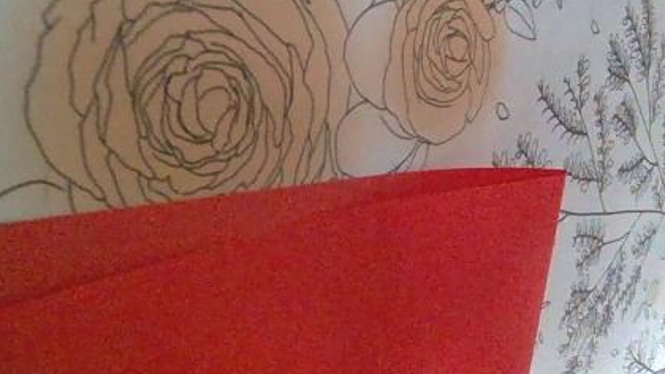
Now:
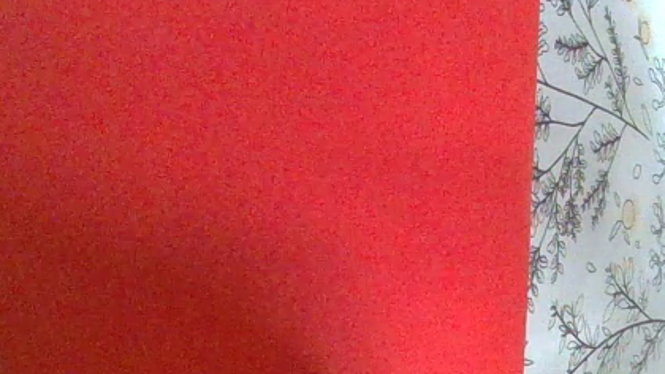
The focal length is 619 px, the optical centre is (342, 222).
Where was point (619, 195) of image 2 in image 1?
[647, 280]
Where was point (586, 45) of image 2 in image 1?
[643, 159]
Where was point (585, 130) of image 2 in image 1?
[629, 238]
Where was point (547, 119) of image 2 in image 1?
[600, 244]
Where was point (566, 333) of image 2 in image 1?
out of view
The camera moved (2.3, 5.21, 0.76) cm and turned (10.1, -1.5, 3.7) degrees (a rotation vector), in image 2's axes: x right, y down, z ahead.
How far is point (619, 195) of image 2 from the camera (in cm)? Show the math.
Same point in image 1: (647, 280)
Lens distortion: small
Without the rotation = (647, 280) rotated by (-10.1, 1.5, -3.7) degrees = (684, 373)
Shift in y = 373 - 195 = 178 px
Pixels from centre = 373 - 222 = 151 px
Depth = (focal length * move down - pixels from centre * move ahead) / shift = (619 * 5.21 - 151 * 0.76) / 178 = (3224.99 - 114.76) / 178 = 3110.23 / 178 = 17.5 cm
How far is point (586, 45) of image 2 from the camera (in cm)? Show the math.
Same point in image 1: (643, 159)
Lens distortion: small
Without the rotation = (643, 159) rotated by (-10.1, 1.5, -3.7) degrees = (660, 248)
Shift in y = 248 - 45 = 203 px
Pixels from centre = 248 - 222 = 26 px
Depth = (focal length * move down - pixels from centre * move ahead) / shift = (619 * 5.21 - 26 * 0.76) / 203 = (3224.99 - 19.76) / 203 = 3205.23 / 203 = 15.8 cm
